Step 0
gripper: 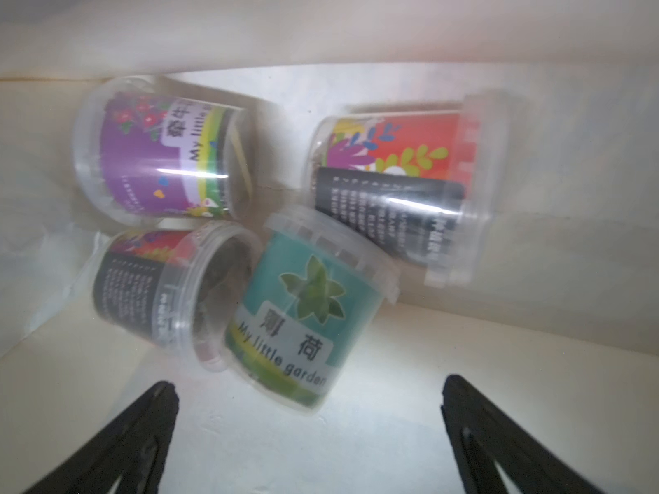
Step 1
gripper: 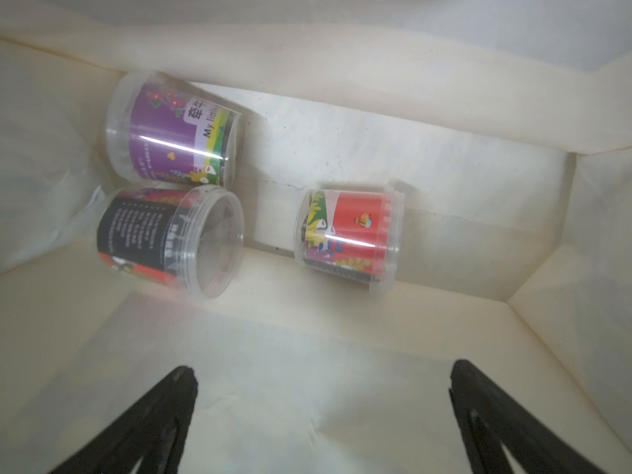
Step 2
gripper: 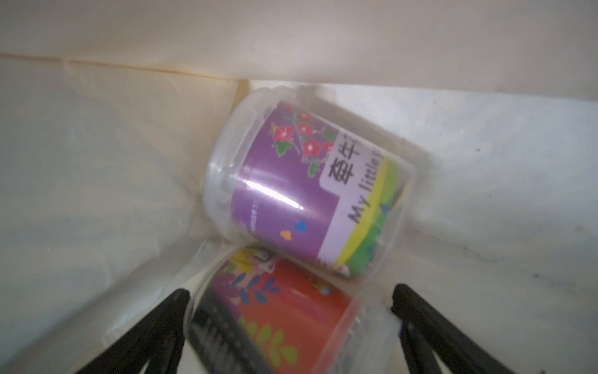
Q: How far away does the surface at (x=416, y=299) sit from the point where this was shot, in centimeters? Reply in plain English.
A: The camera sees the surface at (x=416, y=299) at a depth of 8.2 cm.
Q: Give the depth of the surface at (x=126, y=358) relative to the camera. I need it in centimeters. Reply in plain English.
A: From the viewpoint of this photo, the surface at (x=126, y=358) is 6.2 cm away.
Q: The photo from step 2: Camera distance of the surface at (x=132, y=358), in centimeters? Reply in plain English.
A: The surface at (x=132, y=358) has a depth from the camera of 6.3 cm.
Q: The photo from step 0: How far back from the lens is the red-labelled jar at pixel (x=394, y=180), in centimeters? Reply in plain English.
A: The depth of the red-labelled jar at pixel (x=394, y=180) is 11.1 cm.
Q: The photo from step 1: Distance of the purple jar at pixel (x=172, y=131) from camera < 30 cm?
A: Yes.
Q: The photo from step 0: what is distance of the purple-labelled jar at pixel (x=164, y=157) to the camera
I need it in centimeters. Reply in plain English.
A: The purple-labelled jar at pixel (x=164, y=157) has a depth from the camera of 12.4 cm.
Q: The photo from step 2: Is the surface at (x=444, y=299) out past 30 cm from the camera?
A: No.
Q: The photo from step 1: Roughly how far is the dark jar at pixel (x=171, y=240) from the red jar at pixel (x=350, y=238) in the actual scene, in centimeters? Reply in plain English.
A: The Euclidean distance from the dark jar at pixel (x=171, y=240) to the red jar at pixel (x=350, y=238) measures 11.1 cm.
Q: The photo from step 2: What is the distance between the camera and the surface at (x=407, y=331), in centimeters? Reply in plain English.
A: The camera sees the surface at (x=407, y=331) at a depth of 8.6 cm.
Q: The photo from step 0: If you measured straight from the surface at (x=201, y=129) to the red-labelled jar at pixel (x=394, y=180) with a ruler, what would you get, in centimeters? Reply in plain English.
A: The real-world distance between the surface at (x=201, y=129) and the red-labelled jar at pixel (x=394, y=180) is approximately 9.0 cm.
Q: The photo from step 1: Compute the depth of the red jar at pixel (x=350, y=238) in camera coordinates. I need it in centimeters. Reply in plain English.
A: Along the camera's viewing axis, the red jar at pixel (x=350, y=238) is 18.3 cm out.
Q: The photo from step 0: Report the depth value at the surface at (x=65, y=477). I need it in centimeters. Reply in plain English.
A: The camera is separated from the surface at (x=65, y=477) by 5.6 cm.
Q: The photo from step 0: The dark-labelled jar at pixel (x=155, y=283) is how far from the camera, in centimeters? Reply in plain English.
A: The distance between the lens and the dark-labelled jar at pixel (x=155, y=283) is 12.2 cm.
